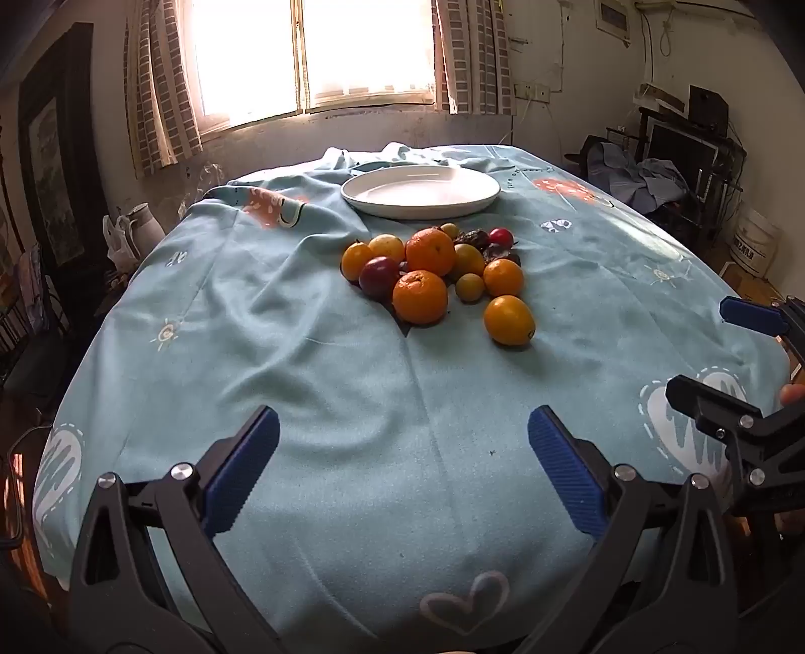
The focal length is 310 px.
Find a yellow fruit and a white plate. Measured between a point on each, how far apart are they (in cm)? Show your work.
Yellow fruit: at (509, 323), depth ~ 21.8 cm
White plate: at (401, 191), depth ~ 50.2 cm
Gap across the image ~ 23.7 cm
Depth gap = 50.2 - 21.8 = 28.4 cm
Distance = sqrt(gap across the image**2 + depth gap**2) = sqrt(23.7**2 + 28.4**2) = 37.0 cm
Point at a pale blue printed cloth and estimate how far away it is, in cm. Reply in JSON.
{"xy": [403, 518], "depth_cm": 13.2}
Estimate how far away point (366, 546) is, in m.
0.119
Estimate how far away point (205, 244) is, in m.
0.379
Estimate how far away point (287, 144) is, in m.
1.070
